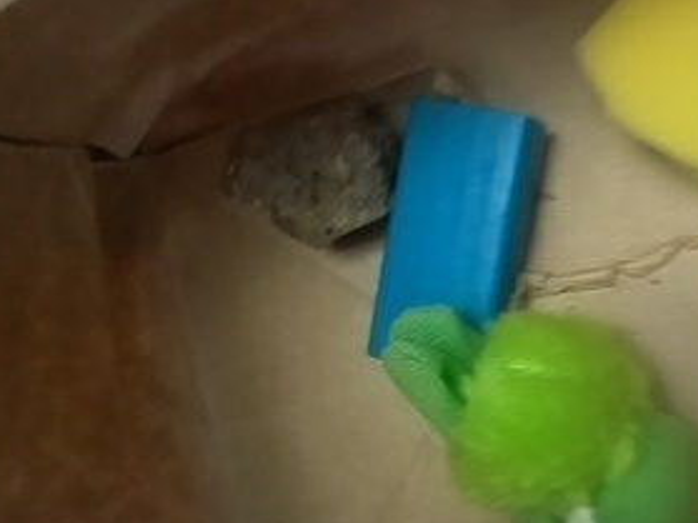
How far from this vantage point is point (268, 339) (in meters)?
0.22

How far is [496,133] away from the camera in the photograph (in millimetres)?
177

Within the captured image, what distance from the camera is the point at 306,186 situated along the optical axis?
18.8 centimetres

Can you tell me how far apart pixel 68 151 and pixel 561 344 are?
0.12m

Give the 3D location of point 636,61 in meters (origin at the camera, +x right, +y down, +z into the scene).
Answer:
(0.055, -0.039, 0.158)

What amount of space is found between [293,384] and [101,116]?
7.7cm

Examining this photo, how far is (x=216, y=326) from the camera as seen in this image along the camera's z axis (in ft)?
0.73

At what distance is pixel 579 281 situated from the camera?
0.19m

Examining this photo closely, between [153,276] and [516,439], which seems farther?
[153,276]

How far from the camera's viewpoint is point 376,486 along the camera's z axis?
202 millimetres

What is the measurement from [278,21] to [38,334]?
0.09 meters

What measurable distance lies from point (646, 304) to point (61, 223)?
0.440ft

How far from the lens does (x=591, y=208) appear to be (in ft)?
0.61

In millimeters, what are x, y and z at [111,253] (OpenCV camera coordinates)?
(-59, -2, 217)

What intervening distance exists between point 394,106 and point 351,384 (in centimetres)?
6.8

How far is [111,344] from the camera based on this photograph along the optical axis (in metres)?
0.21

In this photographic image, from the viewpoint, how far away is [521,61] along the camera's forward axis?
19.2cm

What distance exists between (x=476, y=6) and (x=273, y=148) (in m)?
0.06

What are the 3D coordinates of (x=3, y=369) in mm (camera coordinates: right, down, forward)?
(-74, 23, 187)
